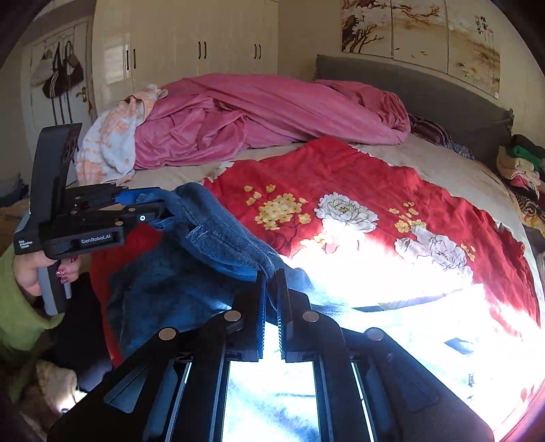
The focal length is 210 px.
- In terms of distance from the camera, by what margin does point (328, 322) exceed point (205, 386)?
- About 3 cm
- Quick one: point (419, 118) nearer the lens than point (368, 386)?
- No
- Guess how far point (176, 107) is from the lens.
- About 55 cm
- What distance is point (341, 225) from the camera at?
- About 31 cm
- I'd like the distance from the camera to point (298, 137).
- About 69 cm
